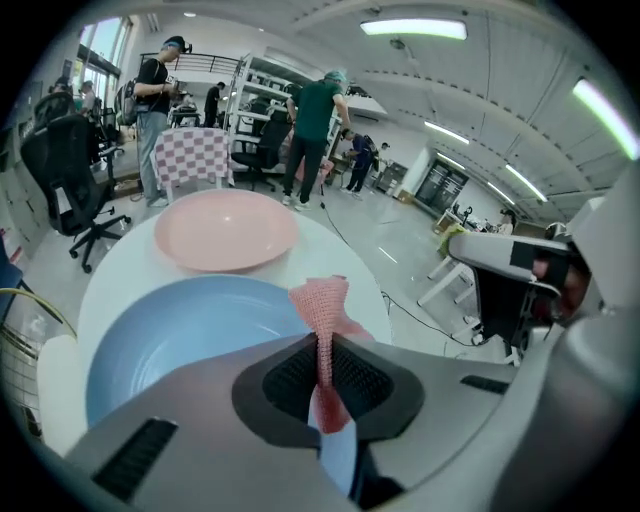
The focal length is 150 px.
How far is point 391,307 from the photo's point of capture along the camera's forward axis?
1207 millimetres

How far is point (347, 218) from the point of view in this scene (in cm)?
220.5

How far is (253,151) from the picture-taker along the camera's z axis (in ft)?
6.168

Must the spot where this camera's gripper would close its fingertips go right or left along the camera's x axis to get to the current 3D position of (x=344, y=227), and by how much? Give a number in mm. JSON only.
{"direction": "right", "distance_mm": 272}

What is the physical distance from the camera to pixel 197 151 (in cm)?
92.1

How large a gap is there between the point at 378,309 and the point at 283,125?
7.799 ft

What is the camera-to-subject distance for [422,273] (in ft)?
5.893

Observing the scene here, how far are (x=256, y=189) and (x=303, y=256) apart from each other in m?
2.119

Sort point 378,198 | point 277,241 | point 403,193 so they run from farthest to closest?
point 403,193 > point 378,198 > point 277,241

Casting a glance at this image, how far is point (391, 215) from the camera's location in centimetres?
315.8

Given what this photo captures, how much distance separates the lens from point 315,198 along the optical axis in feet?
7.790

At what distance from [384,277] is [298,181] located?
7.512ft

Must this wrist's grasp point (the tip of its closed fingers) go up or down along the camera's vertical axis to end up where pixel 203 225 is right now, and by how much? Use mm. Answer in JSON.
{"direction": "up", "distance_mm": 118}

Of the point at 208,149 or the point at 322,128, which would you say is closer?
the point at 208,149

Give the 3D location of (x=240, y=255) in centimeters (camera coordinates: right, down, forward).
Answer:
(-13.8, -0.7, 23.4)

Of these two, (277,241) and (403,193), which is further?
(403,193)

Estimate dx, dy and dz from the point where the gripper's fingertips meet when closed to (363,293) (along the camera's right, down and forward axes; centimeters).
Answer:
(6.5, 0.7, 15.6)

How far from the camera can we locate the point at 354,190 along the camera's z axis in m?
3.418

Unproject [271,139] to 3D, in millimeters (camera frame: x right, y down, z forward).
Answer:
(-687, -1605, 1642)

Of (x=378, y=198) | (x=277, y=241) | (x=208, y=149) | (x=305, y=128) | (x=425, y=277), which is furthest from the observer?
(x=378, y=198)

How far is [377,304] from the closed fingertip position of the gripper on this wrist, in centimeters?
17.4

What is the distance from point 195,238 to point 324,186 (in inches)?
127.67

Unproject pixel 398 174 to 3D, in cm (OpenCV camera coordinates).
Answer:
(271.1, -309.0, 470.9)

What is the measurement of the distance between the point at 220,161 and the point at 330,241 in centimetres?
153.0

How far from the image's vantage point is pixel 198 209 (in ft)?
0.790

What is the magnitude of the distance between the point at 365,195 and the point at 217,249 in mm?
4031

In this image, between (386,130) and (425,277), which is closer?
(425,277)
